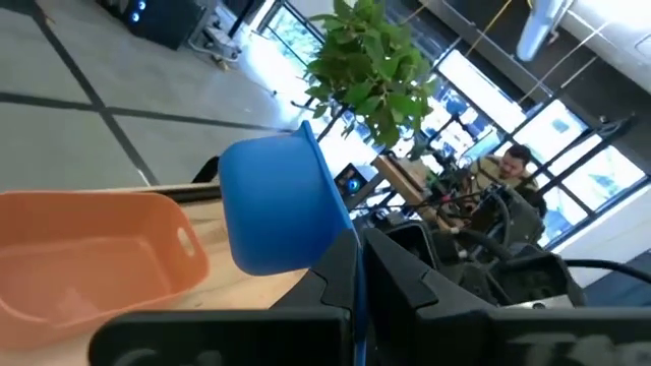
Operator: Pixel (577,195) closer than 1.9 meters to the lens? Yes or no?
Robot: no
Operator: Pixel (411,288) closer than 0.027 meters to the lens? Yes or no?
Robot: no
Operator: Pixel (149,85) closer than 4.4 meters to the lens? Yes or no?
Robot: yes
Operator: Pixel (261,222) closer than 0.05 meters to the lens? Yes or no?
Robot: no
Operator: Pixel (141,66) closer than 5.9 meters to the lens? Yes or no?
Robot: yes
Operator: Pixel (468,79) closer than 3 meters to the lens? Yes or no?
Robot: no
